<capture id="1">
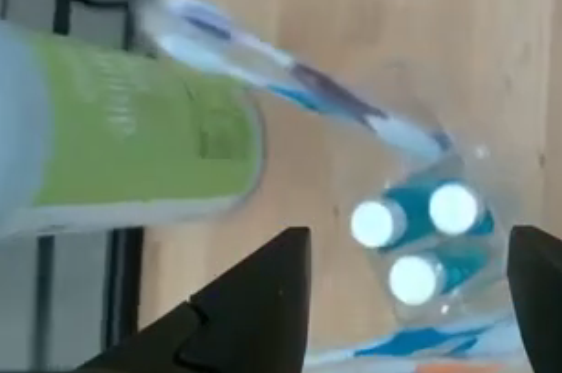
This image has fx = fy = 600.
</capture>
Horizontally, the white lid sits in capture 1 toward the right.
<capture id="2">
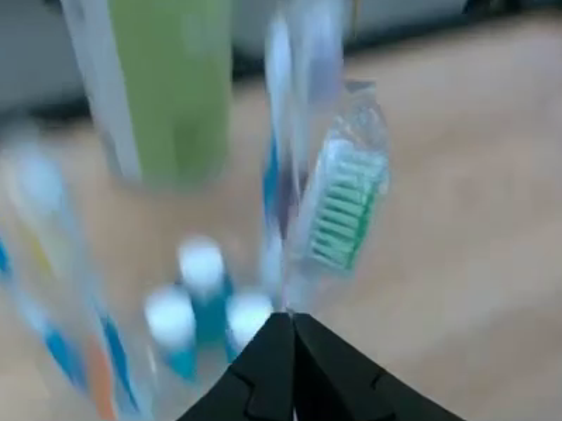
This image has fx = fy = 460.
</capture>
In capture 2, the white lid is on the left.
